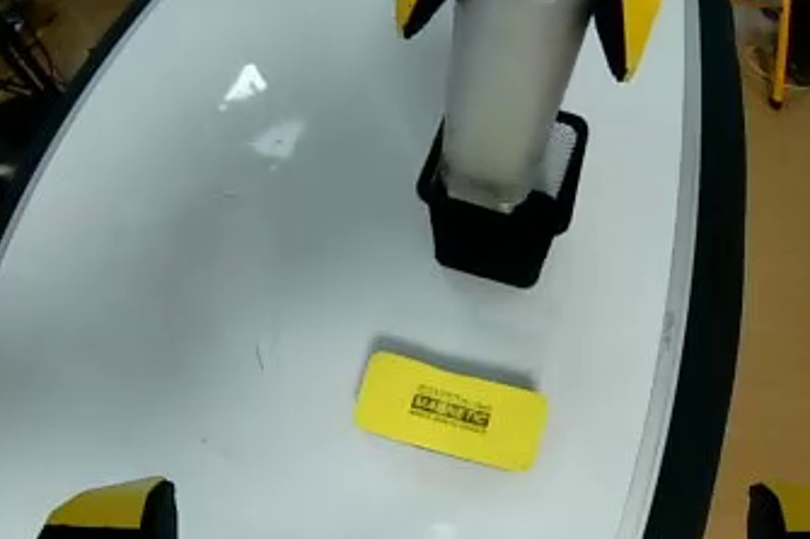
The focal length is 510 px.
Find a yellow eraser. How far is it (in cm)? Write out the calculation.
Location: (467, 416)
Opposite edges: (360, 388), (540, 436)
Apparent span = √((540 − 360)² + (436 − 388)²) = 186 px
True span ≈ 10.8 cm
Depth = focal length × true span / apparent span = 510 × 10.8 / 186 = 29.6 cm
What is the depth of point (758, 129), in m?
1.402
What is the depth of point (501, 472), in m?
0.301
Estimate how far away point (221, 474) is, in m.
0.290
